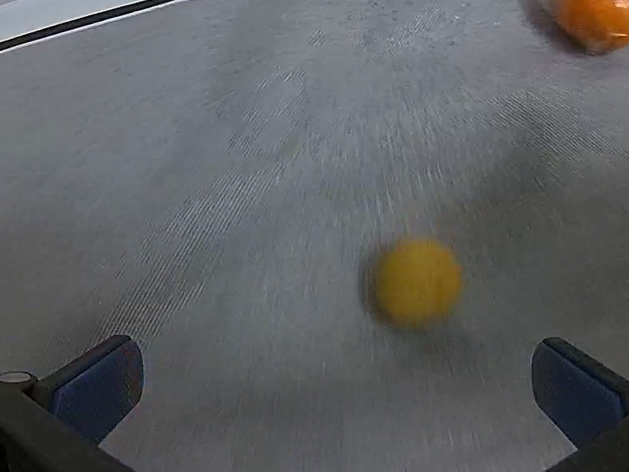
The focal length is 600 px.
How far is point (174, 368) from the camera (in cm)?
17.5
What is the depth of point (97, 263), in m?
0.187
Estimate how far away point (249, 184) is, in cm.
20.1
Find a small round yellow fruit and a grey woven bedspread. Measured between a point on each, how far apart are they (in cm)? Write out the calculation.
Small round yellow fruit: at (415, 282), depth ≈ 18.5 cm
Grey woven bedspread: at (35, 223), depth ≈ 19.2 cm
Offset in the image plane ≈ 13.2 cm
Depth offset = 19.2 - 18.5 = 0.7 cm
Straight-line distance = √(offset in the image plane² + depth offset²) = √(13.2² + 0.7²) = 13.2 cm
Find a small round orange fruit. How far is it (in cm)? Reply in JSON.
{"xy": [597, 5], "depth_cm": 21.2}
